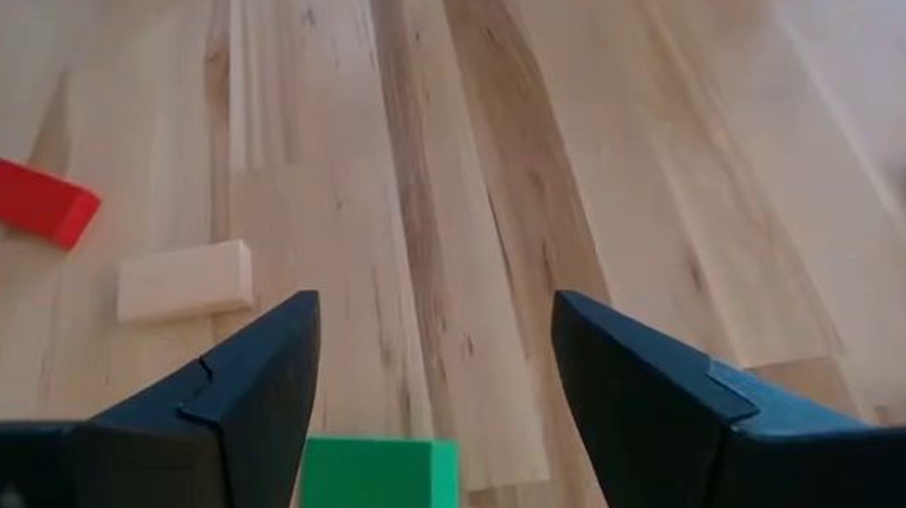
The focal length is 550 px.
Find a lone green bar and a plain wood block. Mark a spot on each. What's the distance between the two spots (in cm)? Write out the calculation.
Lone green bar: pixel (366, 480), depth ~ 21.3 cm
Plain wood block: pixel (183, 280), depth ~ 25.5 cm
Difference across the image ~ 11.5 cm
Depth difference = 25.5 - 21.3 = 4.2 cm
Total distance = sqrt(difference across the image**2 + depth difference**2) = sqrt(11.5**2 + 4.2**2) = 12.2 cm
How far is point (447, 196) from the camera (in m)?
0.276
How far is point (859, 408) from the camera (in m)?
0.218
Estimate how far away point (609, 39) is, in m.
0.307
